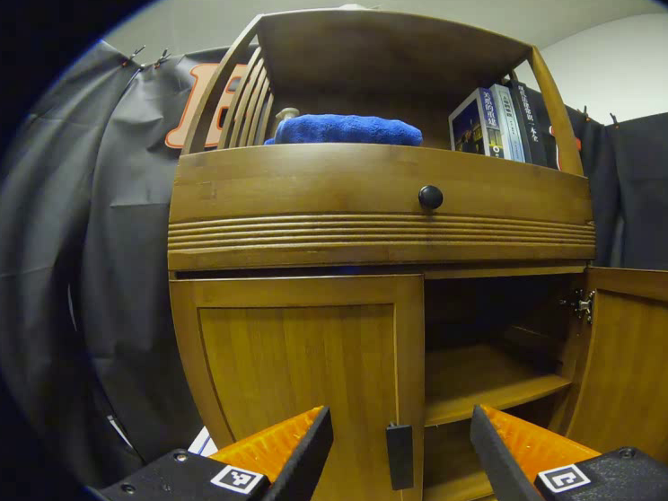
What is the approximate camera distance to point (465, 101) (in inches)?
20.59

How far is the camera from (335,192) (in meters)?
0.273

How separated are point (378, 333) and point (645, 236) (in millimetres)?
1037

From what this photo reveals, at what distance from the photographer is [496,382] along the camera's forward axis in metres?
0.336

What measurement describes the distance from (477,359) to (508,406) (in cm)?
17.0

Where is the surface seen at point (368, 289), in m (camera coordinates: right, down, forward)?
(0.032, 0.042, 0.269)

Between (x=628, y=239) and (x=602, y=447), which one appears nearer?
(x=602, y=447)

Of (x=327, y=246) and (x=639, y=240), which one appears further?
(x=639, y=240)

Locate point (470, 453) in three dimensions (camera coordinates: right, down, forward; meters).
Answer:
(0.268, 0.506, 0.424)

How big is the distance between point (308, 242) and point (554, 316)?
1.251 feet

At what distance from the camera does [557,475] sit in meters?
0.040

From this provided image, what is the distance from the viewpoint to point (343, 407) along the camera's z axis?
0.273 metres

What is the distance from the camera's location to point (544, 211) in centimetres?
27.2

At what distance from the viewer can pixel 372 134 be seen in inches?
12.18

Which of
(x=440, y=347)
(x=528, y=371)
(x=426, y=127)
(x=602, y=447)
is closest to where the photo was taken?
(x=602, y=447)

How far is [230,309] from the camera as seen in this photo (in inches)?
10.58

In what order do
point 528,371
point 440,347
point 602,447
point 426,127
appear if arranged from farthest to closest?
point 426,127 → point 440,347 → point 528,371 → point 602,447

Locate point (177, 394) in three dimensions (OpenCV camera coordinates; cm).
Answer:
(-41.0, 36.7, 54.4)

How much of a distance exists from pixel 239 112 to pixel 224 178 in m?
0.304

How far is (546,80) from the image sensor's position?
340mm

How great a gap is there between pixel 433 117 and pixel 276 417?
0.785 meters

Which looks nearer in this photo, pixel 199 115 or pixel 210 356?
pixel 210 356

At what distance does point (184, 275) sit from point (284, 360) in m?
0.144
